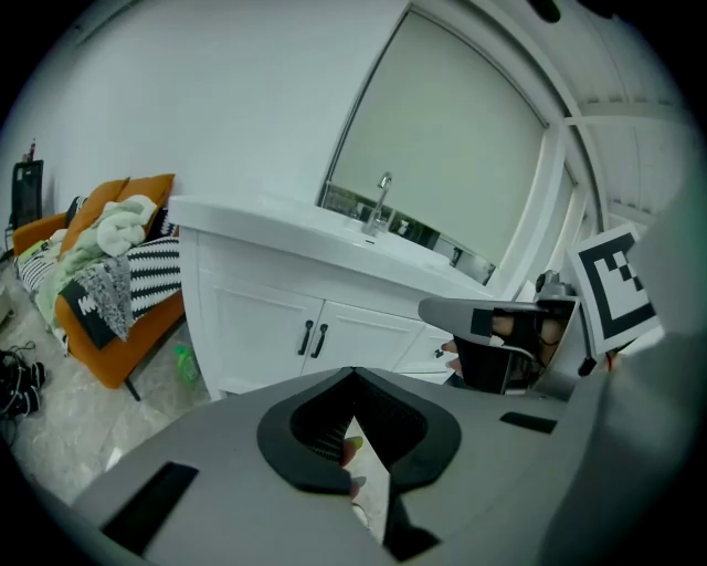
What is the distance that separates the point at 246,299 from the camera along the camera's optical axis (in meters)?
0.337

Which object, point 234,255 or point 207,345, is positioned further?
point 207,345

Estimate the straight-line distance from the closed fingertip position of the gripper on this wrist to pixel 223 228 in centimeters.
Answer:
29.5

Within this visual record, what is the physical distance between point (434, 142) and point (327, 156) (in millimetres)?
685

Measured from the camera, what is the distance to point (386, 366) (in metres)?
0.508

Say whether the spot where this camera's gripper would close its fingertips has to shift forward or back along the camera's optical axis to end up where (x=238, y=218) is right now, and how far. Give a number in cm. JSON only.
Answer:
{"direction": "forward", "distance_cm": 12.2}

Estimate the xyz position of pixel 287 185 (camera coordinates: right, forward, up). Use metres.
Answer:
(-0.275, 0.634, 0.430)

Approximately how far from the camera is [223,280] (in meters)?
0.307

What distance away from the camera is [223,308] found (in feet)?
1.111

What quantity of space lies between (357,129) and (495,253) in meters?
1.381

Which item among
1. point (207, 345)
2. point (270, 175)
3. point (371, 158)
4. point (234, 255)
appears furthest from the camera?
point (371, 158)

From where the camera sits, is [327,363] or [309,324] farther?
[327,363]

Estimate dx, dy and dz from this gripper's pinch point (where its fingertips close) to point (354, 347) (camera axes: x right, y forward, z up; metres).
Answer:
(-0.001, 0.337, -0.122)

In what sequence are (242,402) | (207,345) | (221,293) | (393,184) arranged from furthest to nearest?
(393,184) > (207,345) > (221,293) > (242,402)

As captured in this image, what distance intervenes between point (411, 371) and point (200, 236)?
725 mm

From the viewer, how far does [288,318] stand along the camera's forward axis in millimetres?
377

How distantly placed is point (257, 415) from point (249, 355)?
466 mm

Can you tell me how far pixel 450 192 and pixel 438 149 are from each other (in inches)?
10.96

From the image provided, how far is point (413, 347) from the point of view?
0.485 metres

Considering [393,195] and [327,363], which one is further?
[393,195]

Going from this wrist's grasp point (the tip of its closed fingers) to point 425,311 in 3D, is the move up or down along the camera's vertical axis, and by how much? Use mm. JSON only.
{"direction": "up", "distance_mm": 29}

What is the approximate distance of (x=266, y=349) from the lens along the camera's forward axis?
16.23 inches

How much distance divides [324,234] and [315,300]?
0.156 m

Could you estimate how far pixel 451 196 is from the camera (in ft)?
2.973

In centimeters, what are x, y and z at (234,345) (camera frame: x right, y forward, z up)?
(-32.2, 39.1, -16.8)

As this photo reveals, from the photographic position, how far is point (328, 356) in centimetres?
44.9

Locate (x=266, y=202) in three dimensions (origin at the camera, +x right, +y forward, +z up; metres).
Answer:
(-0.353, 0.613, 0.341)
